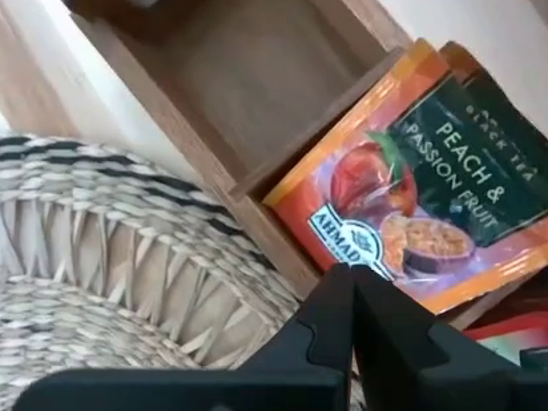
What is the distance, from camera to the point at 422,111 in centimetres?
11.5

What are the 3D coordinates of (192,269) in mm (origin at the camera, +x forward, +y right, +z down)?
(189, -35, 27)

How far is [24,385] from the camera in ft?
0.666

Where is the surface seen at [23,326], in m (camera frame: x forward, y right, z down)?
(0.205, -0.113, 0.055)

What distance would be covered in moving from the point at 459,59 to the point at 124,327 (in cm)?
17.1

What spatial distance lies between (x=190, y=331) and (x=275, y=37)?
0.129 metres

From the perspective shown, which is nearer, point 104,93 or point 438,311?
point 438,311

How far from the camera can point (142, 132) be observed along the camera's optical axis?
7.66 inches

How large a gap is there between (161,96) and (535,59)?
14.6cm

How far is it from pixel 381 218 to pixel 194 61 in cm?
10.4

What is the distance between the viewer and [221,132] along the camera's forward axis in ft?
0.597

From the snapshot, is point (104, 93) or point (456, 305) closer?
point (456, 305)

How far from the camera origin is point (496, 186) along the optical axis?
0.110 metres

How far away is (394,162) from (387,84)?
0.022 meters

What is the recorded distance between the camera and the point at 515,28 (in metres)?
0.167

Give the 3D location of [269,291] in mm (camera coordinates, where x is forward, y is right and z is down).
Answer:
(183, -2, 36)

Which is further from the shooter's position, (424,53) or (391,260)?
(391,260)

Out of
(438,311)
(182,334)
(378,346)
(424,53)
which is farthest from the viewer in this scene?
(182,334)

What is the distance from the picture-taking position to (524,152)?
10.6 centimetres

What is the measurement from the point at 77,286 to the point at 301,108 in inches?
4.99

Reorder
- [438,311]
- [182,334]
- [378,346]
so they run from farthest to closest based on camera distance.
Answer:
[182,334]
[438,311]
[378,346]

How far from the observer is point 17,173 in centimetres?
20.1

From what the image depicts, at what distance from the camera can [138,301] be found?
195 millimetres
